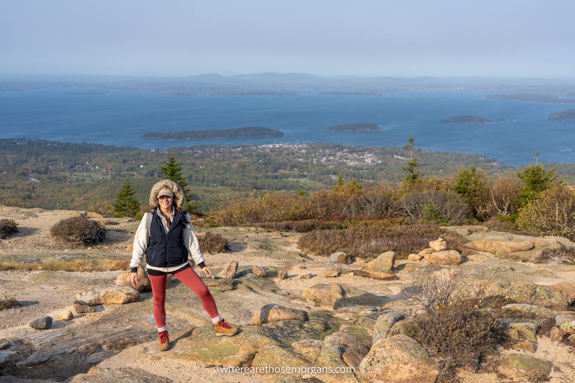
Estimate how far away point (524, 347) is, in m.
5.270
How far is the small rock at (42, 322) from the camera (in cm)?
628.5
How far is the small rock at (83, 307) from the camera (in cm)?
694.5
